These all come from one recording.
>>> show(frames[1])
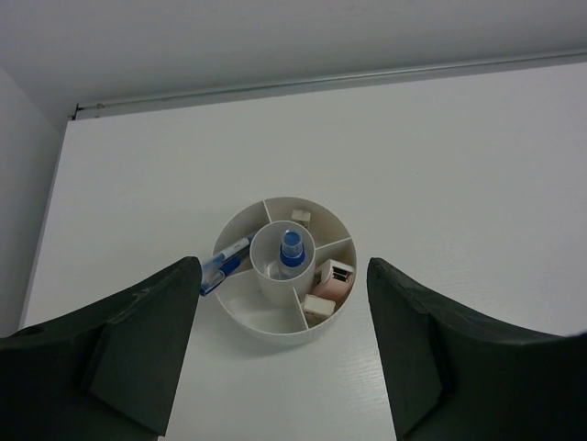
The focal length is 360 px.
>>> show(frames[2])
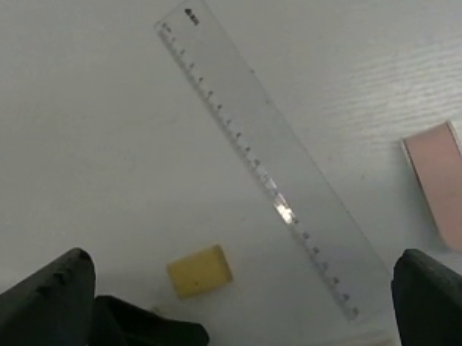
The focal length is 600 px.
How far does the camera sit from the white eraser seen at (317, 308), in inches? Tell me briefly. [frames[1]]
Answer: Roughly 13.5in from the viewpoint.
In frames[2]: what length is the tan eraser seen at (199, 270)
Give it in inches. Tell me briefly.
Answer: 1.4in end to end.
